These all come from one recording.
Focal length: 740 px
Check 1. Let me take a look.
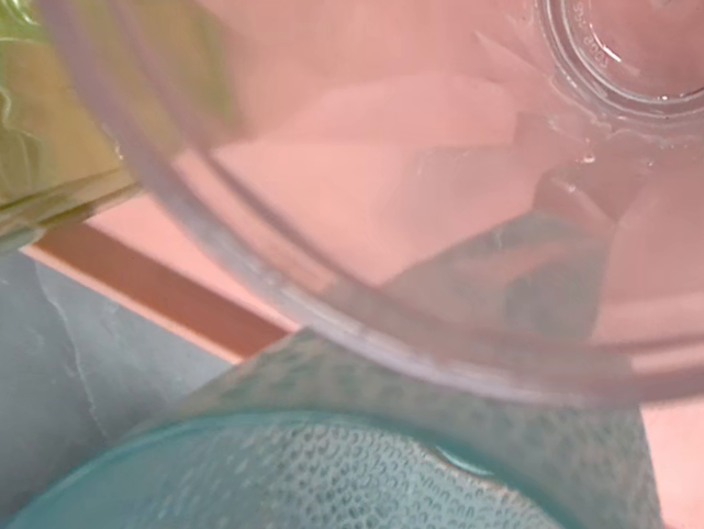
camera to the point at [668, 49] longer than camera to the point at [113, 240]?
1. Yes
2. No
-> 2
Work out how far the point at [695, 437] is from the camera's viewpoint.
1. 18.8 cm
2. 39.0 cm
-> 1
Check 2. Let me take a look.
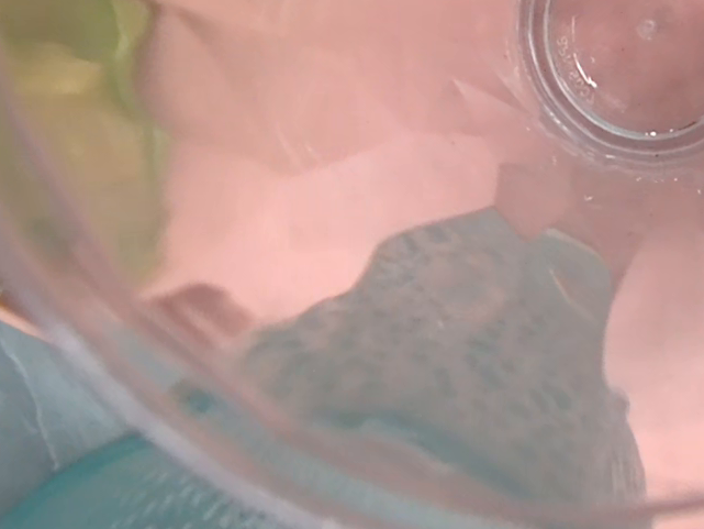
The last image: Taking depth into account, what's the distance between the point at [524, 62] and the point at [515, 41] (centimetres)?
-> 0.5 cm
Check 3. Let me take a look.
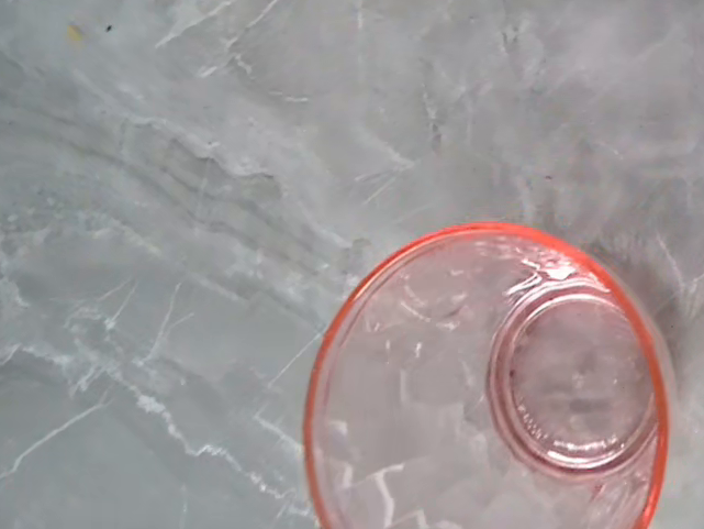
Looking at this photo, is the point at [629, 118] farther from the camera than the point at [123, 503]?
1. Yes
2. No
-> 2
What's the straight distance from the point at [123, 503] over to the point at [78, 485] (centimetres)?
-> 2.0 cm
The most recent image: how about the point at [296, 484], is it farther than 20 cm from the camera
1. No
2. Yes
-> 2
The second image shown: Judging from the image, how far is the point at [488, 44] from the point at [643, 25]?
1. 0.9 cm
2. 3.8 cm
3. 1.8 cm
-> 2
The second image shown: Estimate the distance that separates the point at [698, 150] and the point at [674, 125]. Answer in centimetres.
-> 0.8 cm
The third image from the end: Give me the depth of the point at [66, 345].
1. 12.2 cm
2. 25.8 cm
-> 2
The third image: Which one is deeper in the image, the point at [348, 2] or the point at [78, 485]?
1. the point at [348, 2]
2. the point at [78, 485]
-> 2
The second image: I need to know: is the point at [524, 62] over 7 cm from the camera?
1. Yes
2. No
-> 1
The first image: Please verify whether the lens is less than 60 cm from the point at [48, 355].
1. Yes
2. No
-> 1
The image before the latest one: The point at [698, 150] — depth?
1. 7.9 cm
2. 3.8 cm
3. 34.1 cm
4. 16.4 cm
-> 4
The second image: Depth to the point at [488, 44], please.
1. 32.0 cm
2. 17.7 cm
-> 2
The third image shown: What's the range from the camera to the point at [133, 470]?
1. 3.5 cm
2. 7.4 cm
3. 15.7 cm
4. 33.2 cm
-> 4
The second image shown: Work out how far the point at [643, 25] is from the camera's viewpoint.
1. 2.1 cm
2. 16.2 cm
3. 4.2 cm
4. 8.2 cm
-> 2
